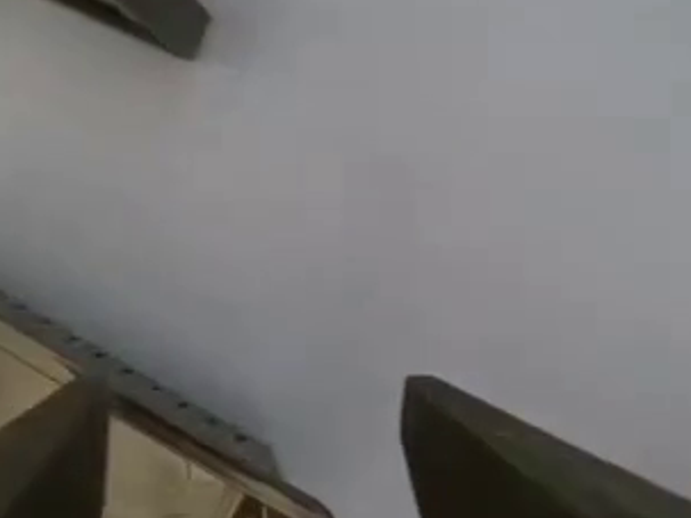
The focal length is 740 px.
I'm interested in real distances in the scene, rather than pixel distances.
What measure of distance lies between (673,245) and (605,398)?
0.109 ft

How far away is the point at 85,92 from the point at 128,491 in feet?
0.31

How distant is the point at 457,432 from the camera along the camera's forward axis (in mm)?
94

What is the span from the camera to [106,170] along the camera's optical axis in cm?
16.3

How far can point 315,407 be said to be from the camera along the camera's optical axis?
164mm

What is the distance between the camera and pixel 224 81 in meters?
0.16

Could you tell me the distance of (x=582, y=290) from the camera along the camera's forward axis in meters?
0.16

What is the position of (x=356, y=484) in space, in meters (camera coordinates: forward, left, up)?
(0.165, -0.002, -0.050)

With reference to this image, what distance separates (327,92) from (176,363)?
69 mm

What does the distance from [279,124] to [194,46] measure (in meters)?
0.03

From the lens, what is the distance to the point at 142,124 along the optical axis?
162mm

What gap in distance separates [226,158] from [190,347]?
43mm

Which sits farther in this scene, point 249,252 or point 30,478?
point 249,252

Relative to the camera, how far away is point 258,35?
0.16 metres

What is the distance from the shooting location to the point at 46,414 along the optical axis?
0.266 ft

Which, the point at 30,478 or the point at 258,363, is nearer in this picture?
the point at 30,478

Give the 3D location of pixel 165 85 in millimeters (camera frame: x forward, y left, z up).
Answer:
(161, 40, 39)

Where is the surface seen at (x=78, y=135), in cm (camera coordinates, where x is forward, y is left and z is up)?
(16.3, 6.1, 2.9)

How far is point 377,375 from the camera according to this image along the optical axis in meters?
0.16

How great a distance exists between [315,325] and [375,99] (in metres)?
0.05

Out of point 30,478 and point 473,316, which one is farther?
point 473,316
